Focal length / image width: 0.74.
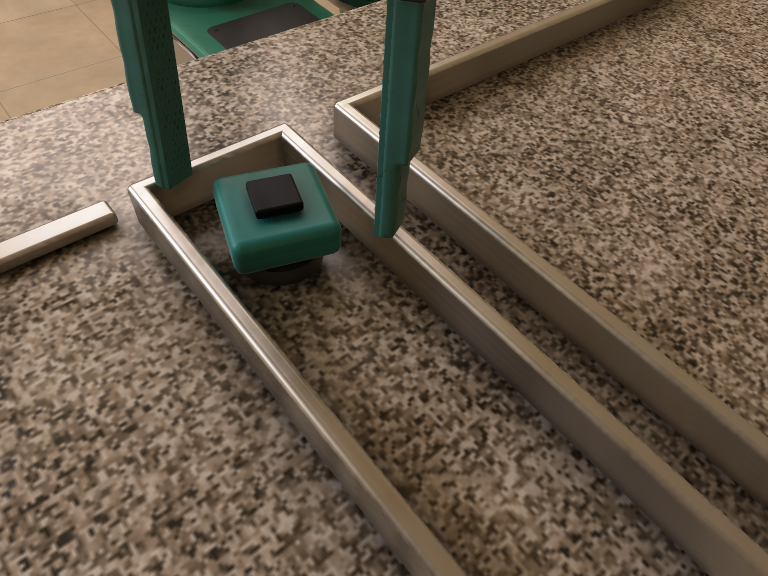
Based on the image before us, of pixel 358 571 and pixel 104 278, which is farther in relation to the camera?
pixel 104 278

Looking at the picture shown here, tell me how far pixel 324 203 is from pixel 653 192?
0.26 m

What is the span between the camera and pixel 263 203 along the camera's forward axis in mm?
323

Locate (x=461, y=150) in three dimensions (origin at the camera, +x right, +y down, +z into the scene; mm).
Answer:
(61, -108, 449)

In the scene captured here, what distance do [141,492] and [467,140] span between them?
33.8cm

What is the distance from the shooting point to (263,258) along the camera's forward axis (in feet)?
1.05

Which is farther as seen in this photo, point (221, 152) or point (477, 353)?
point (221, 152)

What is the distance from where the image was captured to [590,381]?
0.33 metres

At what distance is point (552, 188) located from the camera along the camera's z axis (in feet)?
1.41

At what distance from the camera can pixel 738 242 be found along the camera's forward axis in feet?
1.33

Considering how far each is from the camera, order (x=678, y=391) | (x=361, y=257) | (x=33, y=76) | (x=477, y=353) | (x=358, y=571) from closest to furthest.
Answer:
(x=358, y=571), (x=678, y=391), (x=477, y=353), (x=361, y=257), (x=33, y=76)

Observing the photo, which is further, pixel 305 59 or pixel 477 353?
pixel 305 59

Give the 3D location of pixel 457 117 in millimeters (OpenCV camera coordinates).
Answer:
(61, -142, 476)

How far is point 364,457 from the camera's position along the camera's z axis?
0.26m

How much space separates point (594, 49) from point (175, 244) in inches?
17.88

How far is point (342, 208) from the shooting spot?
379 mm

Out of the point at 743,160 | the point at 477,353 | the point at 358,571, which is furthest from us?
the point at 743,160

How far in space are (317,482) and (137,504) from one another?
0.08 m

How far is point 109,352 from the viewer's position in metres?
0.32

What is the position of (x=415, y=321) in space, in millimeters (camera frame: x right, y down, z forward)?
(19, 20, 343)

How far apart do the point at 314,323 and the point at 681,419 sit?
0.21 meters

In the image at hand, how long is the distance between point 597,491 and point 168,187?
0.956 feet

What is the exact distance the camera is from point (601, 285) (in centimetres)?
37.2
